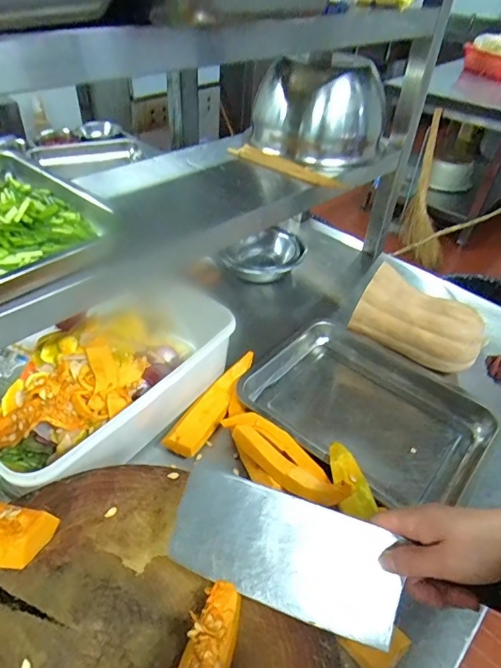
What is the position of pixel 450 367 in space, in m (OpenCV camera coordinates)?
(0.347, 0.058, 0.758)

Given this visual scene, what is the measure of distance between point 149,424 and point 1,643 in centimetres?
29.3

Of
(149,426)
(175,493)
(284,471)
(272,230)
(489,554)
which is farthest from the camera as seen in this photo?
(272,230)

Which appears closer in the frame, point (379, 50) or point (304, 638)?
point (304, 638)

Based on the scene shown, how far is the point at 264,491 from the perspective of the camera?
0.407m

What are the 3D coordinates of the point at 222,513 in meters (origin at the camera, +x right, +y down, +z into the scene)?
(-0.026, 0.169, 0.411)

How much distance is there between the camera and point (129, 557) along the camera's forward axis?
1.416ft

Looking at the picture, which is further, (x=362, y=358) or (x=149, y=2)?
(x=362, y=358)

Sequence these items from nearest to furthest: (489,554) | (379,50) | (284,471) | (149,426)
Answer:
(489,554)
(284,471)
(149,426)
(379,50)

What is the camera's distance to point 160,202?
2.408 ft

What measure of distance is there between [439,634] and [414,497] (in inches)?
6.58

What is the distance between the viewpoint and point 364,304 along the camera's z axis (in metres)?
0.772

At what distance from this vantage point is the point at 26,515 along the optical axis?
41.5cm

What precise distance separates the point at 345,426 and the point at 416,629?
0.281 meters

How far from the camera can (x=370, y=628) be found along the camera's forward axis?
0.366 meters

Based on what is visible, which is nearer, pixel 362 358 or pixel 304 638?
pixel 304 638

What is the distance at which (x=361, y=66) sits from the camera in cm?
84.9

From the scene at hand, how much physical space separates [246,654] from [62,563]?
0.633 feet

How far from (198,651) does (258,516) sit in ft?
0.372

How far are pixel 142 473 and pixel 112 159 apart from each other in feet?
4.537

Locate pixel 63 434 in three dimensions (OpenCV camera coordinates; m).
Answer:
(-0.254, 0.136, 0.591)

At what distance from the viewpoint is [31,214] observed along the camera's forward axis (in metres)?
0.543

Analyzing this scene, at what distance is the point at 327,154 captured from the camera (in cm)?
82.6
